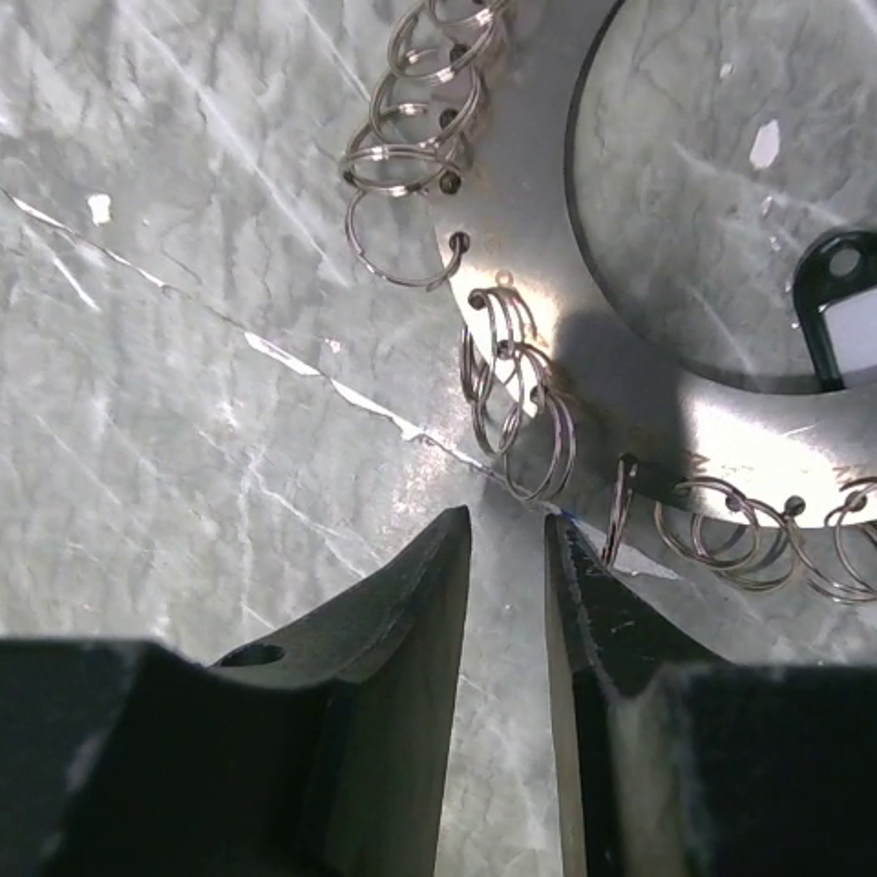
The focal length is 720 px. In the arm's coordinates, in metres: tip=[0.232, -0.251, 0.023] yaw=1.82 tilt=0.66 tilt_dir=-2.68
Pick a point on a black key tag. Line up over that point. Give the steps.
Black key tag: pixel (859, 291)
Where the gripper would land: (518, 508)
Error right in the picture ≈ 0.066 m
Error up in the picture ≈ 0.049 m
Picture right, in the arm's axes = (cos(yaw), sin(yaw)) = (cos(1.82), sin(1.82)) = (-0.247, 0.969)
Picture up, in the arm's axes = (-sin(yaw), cos(yaw)) = (-0.969, -0.247)
Move = error right × picture right + error up × picture up = 0.066 × (-0.247, 0.969) + 0.049 × (-0.969, -0.247) = (-0.064, 0.052) m
Goal = tip + move = (0.232, -0.251) + (-0.064, 0.052) = (0.168, -0.199) m
Distance to move = √((-0.064)² + 0.052²) = 0.082 m
Lined up already (within 0.02 m)? 0.082 ≥ 0.02, so no
